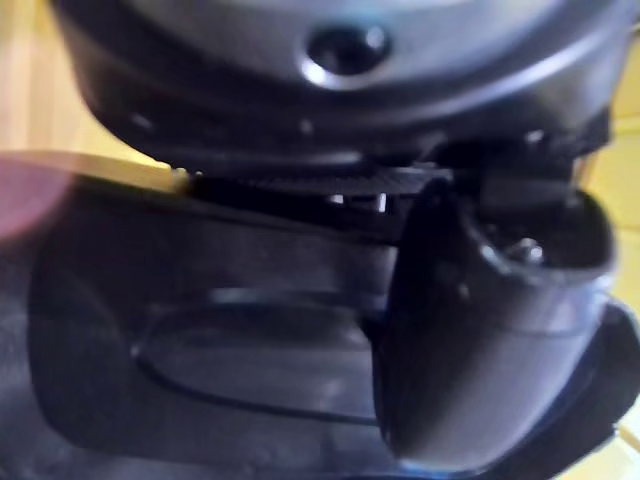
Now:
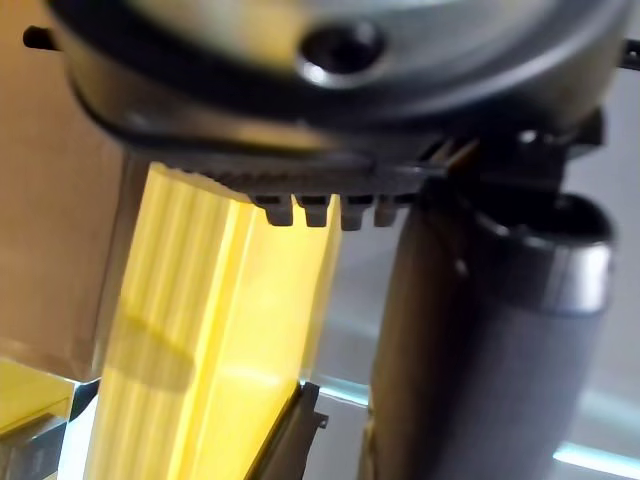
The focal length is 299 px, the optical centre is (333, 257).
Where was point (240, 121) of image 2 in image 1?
moved
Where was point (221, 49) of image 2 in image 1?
moved
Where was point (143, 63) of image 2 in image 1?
on the gripper
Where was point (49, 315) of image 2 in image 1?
out of view
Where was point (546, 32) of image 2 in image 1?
on the gripper
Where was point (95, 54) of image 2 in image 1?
on the gripper
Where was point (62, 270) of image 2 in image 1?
out of view
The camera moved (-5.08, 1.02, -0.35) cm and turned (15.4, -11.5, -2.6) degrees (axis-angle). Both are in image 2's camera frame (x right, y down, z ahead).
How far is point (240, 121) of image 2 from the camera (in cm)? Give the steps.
Match in image 1: it moved, so can't triangulate
Depth by eye ≈ 4.9 cm
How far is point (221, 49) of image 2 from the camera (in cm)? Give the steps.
Match in image 1: it moved, so can't triangulate
Depth by eye ≈ 4.3 cm
